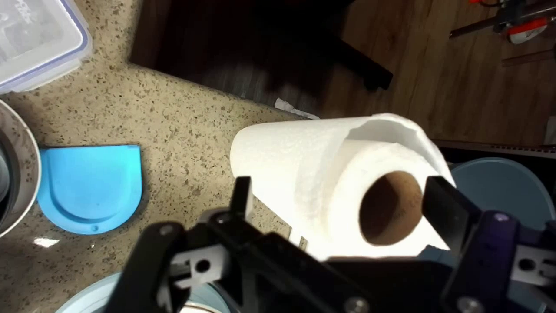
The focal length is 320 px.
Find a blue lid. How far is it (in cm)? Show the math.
Position in the image: (91, 183)
Edge pixels: (88, 147), (91, 234)
Size in pixels = sqrt((91 - 88)^2 + (234 - 147)^2) = 87 px
Actual size ≈ 10.1 cm
Distance = focal length * actual size / size in pixels = 320 * 10.1 / 87 = 37.1 cm
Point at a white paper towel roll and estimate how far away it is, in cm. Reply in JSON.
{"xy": [358, 154], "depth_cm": 17.2}
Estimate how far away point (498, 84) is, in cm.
172.7
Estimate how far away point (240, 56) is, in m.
1.254
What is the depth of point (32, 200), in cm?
33.2
